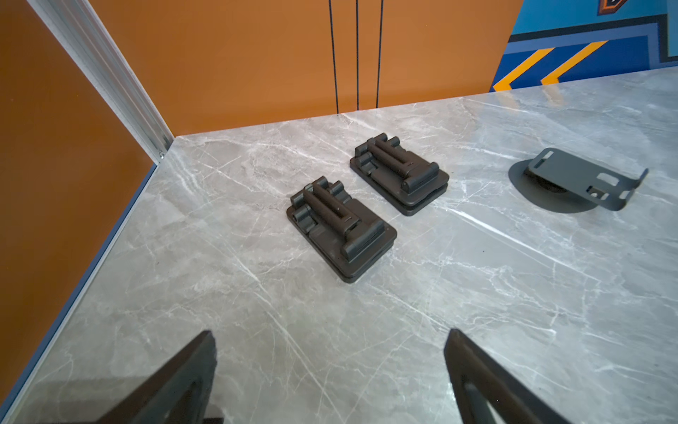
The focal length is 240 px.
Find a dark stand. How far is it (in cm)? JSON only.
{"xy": [408, 180], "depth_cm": 25.9}
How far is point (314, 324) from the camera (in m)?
0.21
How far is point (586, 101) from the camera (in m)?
0.37
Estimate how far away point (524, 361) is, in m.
0.18
